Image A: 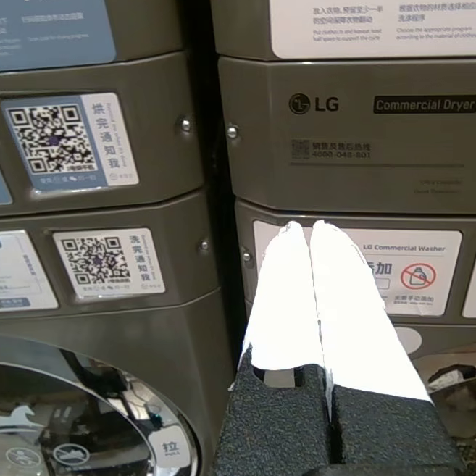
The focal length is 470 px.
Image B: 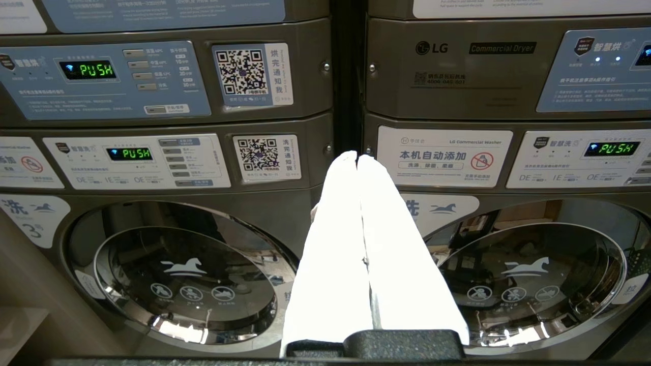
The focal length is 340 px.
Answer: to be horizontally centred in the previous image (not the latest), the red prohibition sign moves left.
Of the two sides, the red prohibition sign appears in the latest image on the left.
